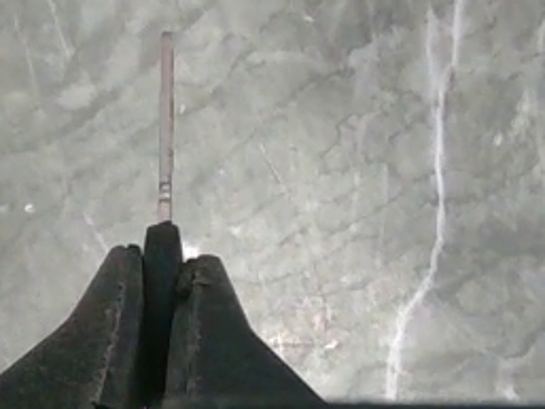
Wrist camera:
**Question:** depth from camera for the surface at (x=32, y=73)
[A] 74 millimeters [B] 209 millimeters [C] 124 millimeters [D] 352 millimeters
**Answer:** [B] 209 millimeters

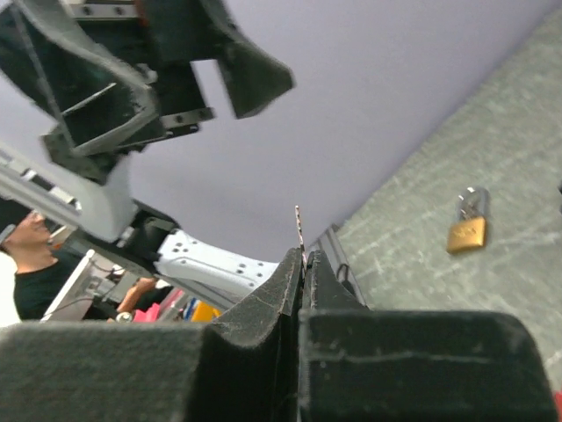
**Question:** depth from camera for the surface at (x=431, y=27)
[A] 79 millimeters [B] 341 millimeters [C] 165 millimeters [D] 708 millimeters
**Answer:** [D] 708 millimeters

